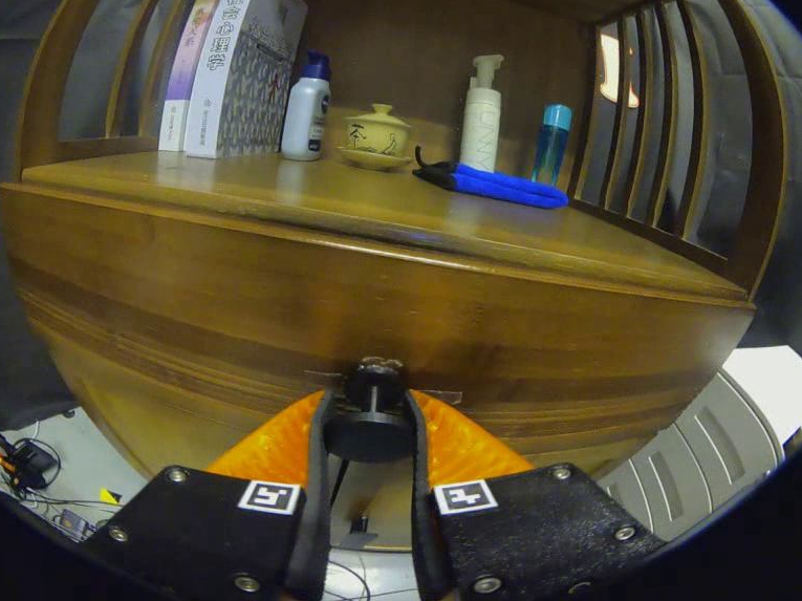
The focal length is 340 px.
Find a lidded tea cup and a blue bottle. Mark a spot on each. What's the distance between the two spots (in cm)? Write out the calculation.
Lidded tea cup: pixel (377, 137), depth ≈ 33.6 cm
Blue bottle: pixel (551, 143), depth ≈ 35.2 cm
Offset in the image plane ≈ 21.3 cm
Depth offset = 35.2 - 33.6 = 1.6 cm
Straight-line distance = √(offset in the image plane² + depth offset²) = √(21.3² + 1.6²) = 21.4 cm
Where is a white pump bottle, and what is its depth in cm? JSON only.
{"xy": [481, 116], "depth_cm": 35.6}
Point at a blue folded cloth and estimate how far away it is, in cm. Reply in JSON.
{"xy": [499, 185], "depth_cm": 30.1}
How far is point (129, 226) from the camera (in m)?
0.136
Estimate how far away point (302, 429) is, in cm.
11.0
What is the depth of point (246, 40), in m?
0.244
